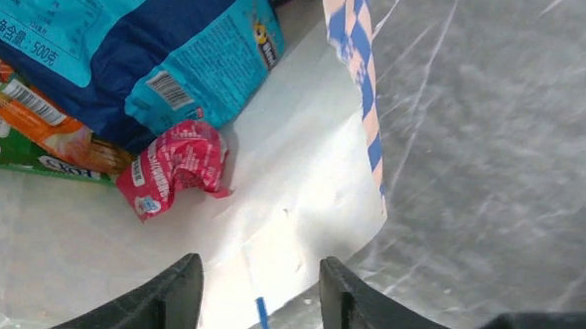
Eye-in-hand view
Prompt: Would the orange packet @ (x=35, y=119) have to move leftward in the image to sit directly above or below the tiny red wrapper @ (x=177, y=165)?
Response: no

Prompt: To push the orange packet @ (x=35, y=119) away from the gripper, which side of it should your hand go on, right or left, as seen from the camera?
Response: right

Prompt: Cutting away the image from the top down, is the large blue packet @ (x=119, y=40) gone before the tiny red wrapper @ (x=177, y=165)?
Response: yes

